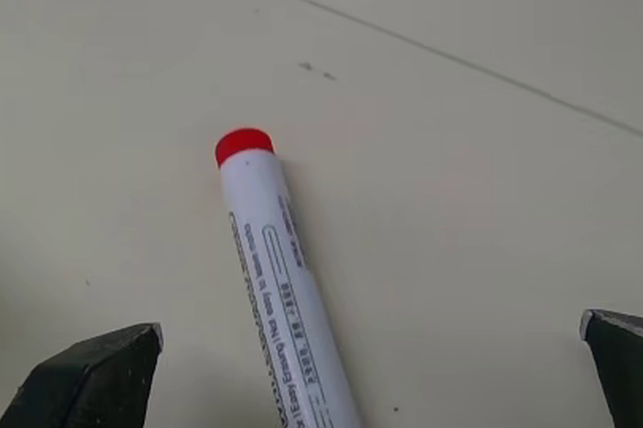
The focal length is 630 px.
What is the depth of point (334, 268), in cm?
14.4
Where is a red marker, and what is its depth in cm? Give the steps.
Location: (297, 398)
Edges: (279, 408), (349, 387)
Size in pixels = √((349 − 279)² + (408 − 387)²) = 73 px
Actual size ≈ 1.4 cm
Distance = focal length × actual size / size in pixels = 630 × 1.4 / 73 = 12.1 cm
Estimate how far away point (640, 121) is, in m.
0.168
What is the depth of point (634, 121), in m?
0.168
